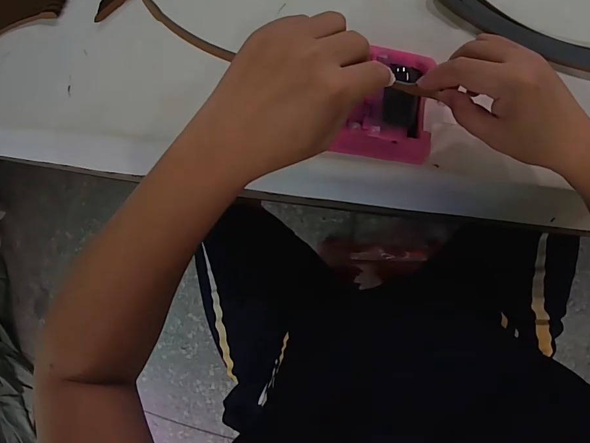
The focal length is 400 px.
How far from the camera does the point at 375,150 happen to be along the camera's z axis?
333mm

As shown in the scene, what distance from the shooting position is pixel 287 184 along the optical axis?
1.434 feet

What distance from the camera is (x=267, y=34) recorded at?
0.789 ft

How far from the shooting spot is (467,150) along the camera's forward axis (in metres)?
0.352

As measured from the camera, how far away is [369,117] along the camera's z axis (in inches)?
12.57

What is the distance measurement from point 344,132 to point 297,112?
103 mm

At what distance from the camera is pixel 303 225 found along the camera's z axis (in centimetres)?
108.8

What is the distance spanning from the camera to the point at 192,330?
3.715 feet

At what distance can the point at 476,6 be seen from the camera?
34.4 cm

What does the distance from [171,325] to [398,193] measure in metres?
0.948

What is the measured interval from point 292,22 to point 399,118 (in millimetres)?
130

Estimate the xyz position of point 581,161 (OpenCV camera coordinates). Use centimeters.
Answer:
(21.7, -4.2, 24.5)

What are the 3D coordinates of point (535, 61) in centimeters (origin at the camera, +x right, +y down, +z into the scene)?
(17.7, -11.9, 24.1)

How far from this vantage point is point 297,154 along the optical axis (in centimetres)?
25.7

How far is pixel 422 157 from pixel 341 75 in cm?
13.9

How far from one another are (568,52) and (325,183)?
30.8 cm

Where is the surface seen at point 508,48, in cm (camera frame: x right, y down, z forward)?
(16.4, -13.5, 25.8)

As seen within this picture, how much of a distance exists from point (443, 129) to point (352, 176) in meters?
0.107
